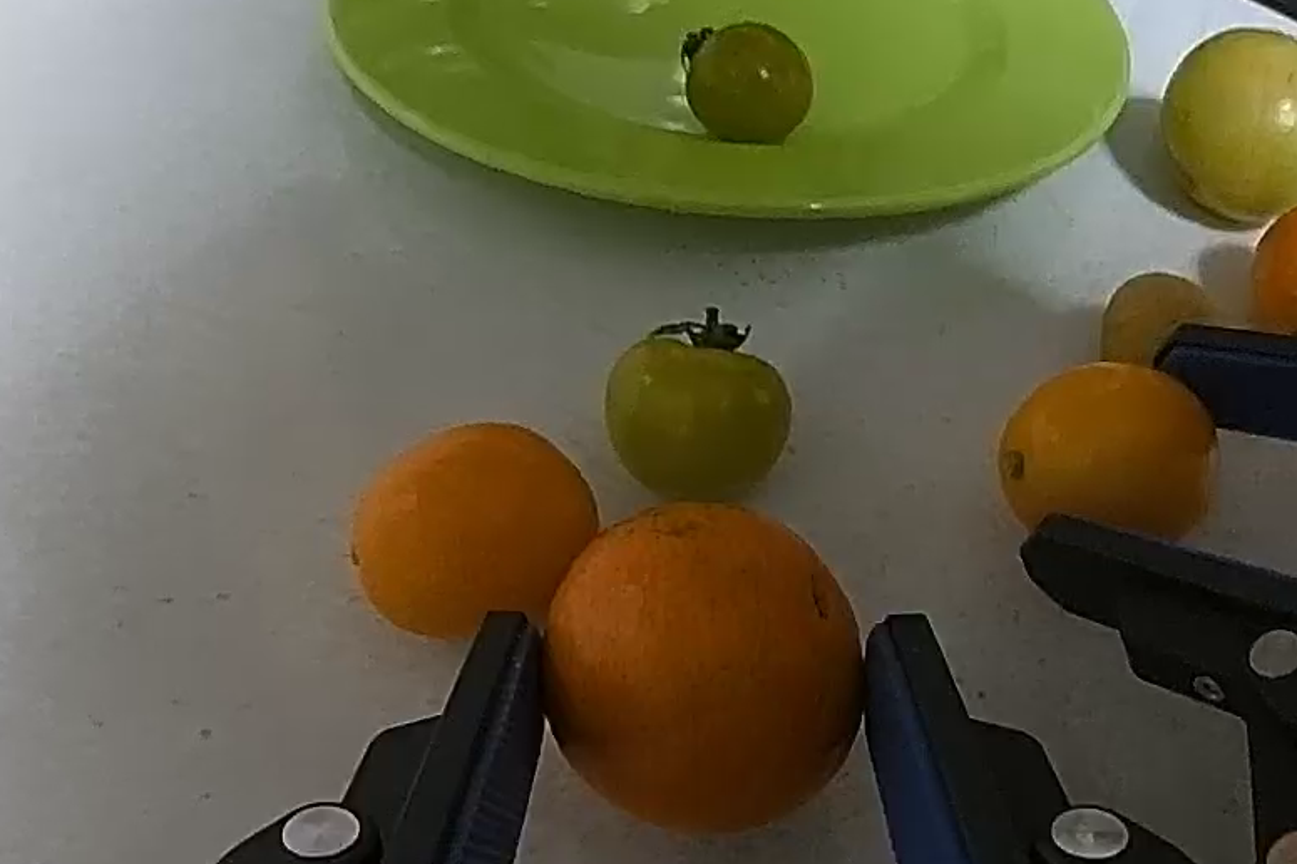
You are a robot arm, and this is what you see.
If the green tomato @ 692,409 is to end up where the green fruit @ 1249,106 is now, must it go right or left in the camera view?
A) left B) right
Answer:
B
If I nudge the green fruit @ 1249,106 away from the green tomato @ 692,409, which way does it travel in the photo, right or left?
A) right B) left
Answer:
A
